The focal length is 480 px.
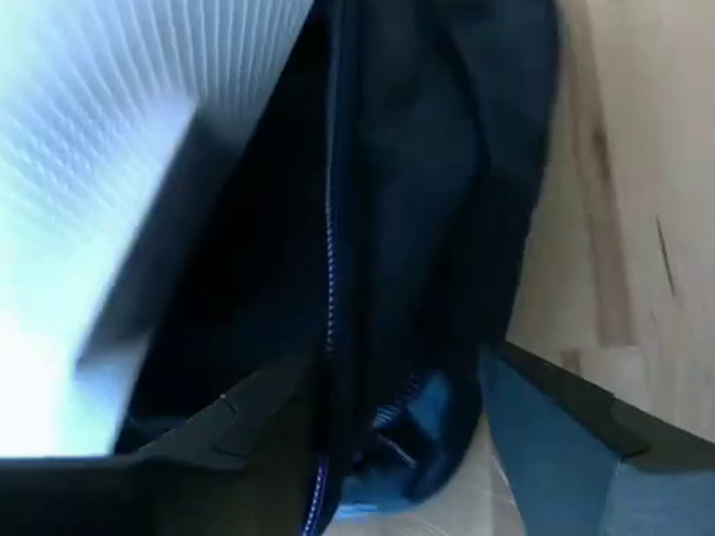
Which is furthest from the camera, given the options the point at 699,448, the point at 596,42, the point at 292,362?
the point at 596,42

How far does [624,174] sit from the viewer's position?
0.146 metres

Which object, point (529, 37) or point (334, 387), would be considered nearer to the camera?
point (334, 387)

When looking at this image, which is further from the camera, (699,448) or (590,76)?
(590,76)

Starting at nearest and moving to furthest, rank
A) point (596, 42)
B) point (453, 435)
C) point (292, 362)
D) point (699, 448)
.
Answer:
point (699, 448) < point (292, 362) < point (453, 435) < point (596, 42)

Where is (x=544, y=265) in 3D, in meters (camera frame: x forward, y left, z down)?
(0.151, -0.058, -0.001)

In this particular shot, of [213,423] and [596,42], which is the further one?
[596,42]

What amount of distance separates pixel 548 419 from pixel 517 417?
10 millimetres

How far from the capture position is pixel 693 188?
13.5 cm

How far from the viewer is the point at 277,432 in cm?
6.8

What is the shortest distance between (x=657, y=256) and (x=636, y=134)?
4.0 centimetres

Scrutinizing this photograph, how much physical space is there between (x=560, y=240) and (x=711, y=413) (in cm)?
6.0

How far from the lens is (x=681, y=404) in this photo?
12.2 centimetres

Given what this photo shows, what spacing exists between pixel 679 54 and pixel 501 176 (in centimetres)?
6.7

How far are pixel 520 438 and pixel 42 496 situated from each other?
73mm

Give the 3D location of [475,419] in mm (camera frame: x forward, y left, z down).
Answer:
(137, -34, 43)

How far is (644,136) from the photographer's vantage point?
0.481 ft

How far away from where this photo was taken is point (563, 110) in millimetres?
163

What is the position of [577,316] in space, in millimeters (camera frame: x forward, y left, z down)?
(141, -64, 14)

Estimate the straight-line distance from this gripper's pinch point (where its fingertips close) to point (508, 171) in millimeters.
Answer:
75

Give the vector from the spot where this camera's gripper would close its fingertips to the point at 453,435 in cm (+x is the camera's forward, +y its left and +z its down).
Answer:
(2.4, -1.7, 2.7)

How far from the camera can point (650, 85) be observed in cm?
15.0

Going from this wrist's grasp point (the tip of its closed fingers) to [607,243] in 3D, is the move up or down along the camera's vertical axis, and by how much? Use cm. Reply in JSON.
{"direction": "up", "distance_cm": 2.7}

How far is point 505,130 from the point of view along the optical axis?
0.153 m

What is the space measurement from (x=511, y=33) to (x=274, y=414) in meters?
0.150

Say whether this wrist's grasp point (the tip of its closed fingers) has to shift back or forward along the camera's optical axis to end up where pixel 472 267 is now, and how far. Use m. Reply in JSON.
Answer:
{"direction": "forward", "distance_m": 0.032}

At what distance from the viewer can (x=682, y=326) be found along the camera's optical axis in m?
0.127
